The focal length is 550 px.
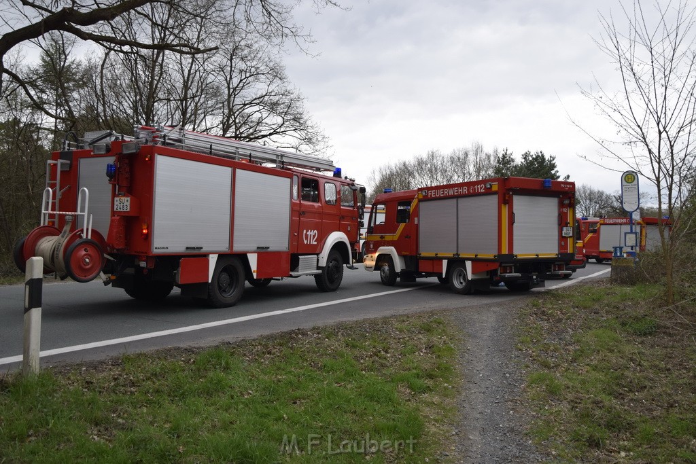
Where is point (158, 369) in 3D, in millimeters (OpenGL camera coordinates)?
(-1824, -1325, -5320)

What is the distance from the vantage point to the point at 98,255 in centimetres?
859

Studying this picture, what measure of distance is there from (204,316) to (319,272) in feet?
13.8

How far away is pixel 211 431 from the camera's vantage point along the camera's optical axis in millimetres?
4328

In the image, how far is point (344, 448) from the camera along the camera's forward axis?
4480mm

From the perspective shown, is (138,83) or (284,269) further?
(138,83)

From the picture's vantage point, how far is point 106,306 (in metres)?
10.5

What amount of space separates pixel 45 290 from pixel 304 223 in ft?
20.5

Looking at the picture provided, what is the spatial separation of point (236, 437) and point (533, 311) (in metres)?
7.49

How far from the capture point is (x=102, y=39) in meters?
11.9

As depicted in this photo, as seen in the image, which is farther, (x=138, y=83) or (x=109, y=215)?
(x=138, y=83)

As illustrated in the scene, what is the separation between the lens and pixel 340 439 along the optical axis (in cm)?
459

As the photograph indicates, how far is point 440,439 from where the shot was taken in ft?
16.0

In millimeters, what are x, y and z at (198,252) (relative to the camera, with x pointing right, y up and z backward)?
(-2668, -363, -9867)

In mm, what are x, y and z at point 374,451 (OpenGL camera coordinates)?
(219, -1787, -4512)

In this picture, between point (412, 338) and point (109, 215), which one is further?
point (109, 215)

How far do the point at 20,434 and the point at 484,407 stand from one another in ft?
13.4

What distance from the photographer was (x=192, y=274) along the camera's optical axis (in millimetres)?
9781

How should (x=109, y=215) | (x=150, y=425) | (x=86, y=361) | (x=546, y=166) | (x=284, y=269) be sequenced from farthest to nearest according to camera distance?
1. (x=546, y=166)
2. (x=284, y=269)
3. (x=109, y=215)
4. (x=86, y=361)
5. (x=150, y=425)

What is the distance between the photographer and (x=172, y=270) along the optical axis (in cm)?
970

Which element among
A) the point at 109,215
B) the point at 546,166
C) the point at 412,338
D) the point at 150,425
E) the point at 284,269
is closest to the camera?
the point at 150,425

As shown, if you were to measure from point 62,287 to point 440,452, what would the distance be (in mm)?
12000

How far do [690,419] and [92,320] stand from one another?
820 centimetres
